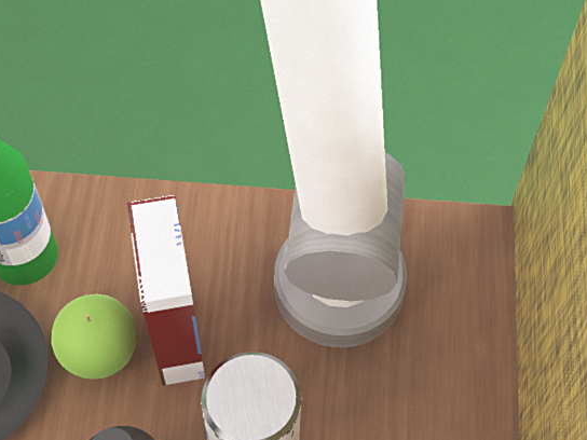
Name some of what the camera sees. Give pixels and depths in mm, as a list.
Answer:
- can (251, 417): 823 mm

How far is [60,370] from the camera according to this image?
0.956m

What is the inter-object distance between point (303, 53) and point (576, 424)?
305 mm

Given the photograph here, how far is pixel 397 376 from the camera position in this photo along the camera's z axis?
0.956 meters

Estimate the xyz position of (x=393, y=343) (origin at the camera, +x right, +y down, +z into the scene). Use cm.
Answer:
(8.6, 10.7, 97.0)

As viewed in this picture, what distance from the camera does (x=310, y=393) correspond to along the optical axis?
94.8 centimetres

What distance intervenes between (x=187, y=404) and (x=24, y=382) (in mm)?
136

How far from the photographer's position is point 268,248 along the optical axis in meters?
1.013

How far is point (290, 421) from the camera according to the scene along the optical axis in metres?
0.824

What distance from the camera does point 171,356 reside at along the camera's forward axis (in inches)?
35.33

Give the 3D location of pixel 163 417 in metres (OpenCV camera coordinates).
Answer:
(-0.108, 0.164, 0.937)

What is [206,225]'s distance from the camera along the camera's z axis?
1.023 metres

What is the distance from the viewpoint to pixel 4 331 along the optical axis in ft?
3.159

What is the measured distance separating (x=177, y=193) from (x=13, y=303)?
7.06 inches
